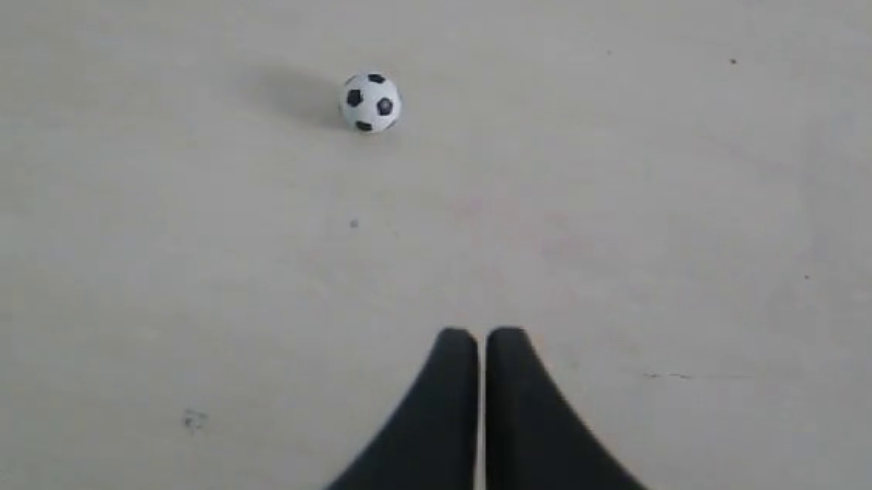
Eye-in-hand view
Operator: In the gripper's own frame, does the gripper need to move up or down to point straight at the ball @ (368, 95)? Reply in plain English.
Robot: To aim directly at the ball @ (368, 95), the end effector must shift, in its own frame, down.
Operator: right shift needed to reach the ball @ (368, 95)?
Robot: Nope.
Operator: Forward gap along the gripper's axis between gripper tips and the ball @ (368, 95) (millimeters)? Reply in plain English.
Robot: Projected onto the approach axis, the distance from the fingertips to the ball @ (368, 95) comes to 320 millimeters.
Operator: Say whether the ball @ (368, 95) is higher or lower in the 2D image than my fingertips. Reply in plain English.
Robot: In the 2D image, the ball @ (368, 95) appears higher than the fingertips.
